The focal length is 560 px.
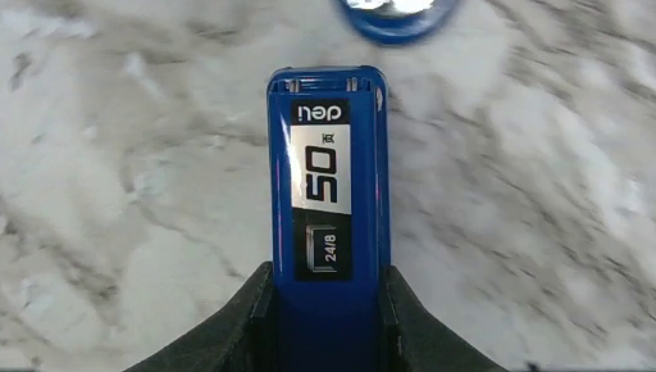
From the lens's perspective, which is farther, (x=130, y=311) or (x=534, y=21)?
(x=130, y=311)

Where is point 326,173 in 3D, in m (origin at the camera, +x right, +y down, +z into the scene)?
(0.000, -0.003, 0.126)

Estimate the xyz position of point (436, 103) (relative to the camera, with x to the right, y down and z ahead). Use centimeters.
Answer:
(3.3, -2.5, 16.8)

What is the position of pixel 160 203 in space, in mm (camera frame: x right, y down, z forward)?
(-56, 6, 190)

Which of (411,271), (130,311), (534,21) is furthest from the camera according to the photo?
(130,311)

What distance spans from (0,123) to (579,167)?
0.190 meters

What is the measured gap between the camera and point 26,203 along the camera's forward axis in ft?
0.651

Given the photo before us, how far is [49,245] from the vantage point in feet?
0.657

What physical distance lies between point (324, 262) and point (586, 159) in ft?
0.297

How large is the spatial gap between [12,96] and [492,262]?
0.552 feet

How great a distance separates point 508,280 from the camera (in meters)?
0.175

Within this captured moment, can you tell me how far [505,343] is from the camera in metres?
0.179

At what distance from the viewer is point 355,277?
127 millimetres

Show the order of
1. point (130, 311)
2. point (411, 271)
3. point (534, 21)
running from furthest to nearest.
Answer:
point (130, 311) > point (411, 271) > point (534, 21)

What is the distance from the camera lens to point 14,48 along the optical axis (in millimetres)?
188

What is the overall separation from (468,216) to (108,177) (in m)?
0.120

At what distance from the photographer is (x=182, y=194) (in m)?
0.188

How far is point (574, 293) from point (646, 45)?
77mm

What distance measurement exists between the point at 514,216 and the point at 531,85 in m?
0.040

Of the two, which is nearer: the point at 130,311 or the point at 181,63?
the point at 181,63

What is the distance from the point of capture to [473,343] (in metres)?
0.181

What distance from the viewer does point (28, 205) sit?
7.81 inches
